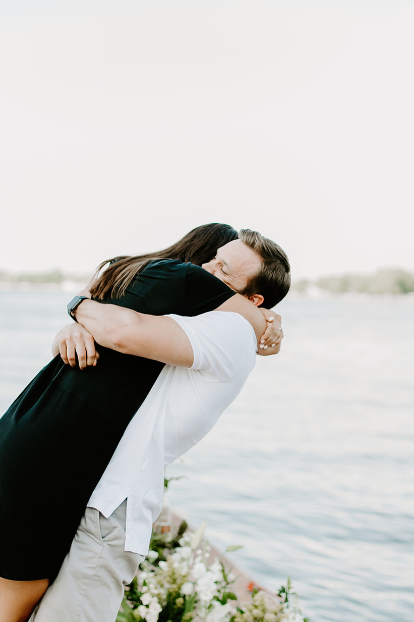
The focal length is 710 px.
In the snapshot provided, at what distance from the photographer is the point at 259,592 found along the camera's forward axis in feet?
8.75

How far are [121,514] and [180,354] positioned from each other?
0.40 meters

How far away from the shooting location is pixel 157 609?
255 cm

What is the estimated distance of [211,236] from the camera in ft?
6.62

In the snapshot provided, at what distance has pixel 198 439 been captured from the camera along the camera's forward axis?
1829mm

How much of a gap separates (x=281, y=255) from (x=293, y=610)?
1.45m

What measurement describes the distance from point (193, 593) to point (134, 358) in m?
1.36

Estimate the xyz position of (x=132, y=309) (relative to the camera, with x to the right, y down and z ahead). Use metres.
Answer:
(-0.18, 0.00, 1.66)

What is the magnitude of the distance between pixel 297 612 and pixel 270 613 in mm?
157

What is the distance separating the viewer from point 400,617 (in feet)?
18.8

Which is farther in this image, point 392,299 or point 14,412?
point 392,299

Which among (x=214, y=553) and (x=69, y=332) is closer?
(x=69, y=332)

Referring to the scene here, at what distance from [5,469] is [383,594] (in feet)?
17.7

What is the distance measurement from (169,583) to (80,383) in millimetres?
1339

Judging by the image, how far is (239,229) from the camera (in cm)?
204

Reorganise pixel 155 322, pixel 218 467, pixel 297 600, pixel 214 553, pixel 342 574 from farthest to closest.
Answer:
pixel 218 467 → pixel 342 574 → pixel 214 553 → pixel 297 600 → pixel 155 322

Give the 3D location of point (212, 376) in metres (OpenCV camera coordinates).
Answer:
(0.01, 0.16, 1.70)

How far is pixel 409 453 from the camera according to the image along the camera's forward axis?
1351 cm

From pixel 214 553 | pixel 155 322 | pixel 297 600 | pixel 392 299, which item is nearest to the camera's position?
pixel 155 322

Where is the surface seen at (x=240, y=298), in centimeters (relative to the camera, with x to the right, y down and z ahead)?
(8, -3, 179)

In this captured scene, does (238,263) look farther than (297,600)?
No

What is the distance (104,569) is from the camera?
162 cm

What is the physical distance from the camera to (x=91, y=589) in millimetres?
1607
